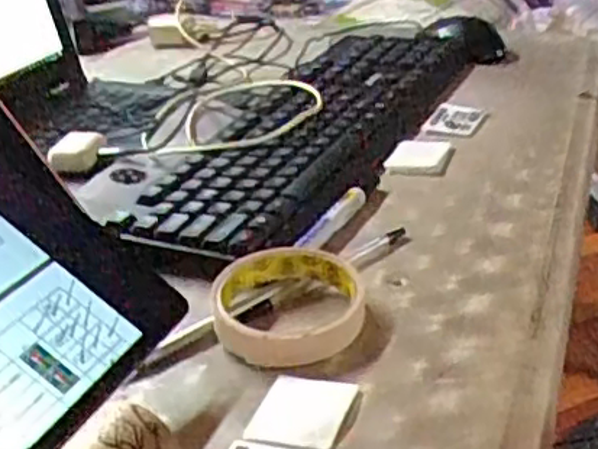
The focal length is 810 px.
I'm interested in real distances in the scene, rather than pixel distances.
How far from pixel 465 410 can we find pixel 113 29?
2.691ft

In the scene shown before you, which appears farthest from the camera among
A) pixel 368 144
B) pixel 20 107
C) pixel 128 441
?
pixel 20 107

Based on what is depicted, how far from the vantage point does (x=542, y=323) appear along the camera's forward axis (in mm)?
448

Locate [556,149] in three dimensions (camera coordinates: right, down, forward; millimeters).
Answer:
(212, -62, 667)

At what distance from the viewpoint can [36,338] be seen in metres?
0.368

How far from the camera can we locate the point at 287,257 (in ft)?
1.648

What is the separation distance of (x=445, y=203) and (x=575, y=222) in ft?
0.314

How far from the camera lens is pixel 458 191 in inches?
24.27

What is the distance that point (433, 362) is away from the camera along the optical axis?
1.395 feet

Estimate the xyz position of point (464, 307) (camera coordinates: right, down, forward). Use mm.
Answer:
(96, 48, 470)

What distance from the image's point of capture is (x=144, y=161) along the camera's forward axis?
2.273 feet

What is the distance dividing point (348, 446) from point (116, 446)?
0.107 metres

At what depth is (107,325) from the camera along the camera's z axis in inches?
15.68

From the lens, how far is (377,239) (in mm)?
554

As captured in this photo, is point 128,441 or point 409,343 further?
point 409,343

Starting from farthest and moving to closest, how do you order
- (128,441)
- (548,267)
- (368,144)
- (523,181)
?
(368,144), (523,181), (548,267), (128,441)

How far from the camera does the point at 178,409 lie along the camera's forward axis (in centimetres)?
42.1

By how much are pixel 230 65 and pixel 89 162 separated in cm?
29.0

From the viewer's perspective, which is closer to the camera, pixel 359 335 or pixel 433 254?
pixel 359 335

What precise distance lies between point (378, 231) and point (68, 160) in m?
0.278

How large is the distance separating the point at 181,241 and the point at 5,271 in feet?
0.568

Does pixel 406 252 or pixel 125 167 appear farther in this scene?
pixel 125 167

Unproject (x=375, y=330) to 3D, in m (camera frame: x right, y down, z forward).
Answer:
(0.044, 0.060, 0.460)
